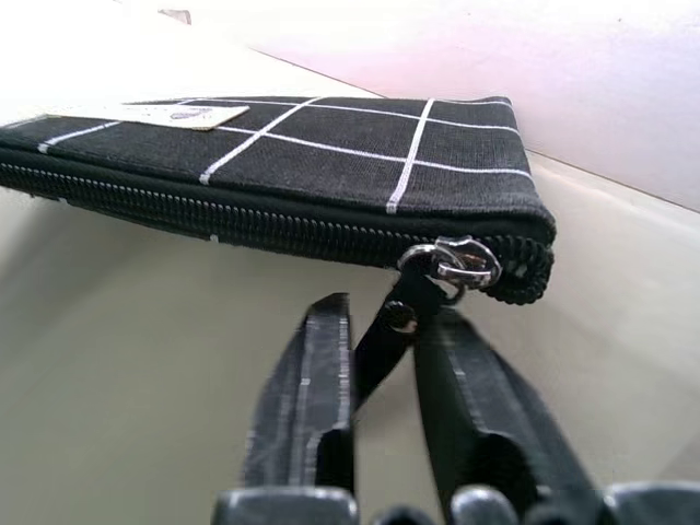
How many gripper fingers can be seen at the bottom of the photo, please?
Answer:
Two fingers
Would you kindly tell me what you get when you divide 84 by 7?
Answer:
It is 12
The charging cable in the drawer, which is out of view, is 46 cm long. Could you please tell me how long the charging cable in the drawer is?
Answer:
The charging cable in the drawer is 46 cm long.
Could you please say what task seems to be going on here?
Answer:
Pulling a zipper
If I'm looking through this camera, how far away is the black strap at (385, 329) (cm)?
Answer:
8.6 centimetres
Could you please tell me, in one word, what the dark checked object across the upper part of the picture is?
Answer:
Pouch
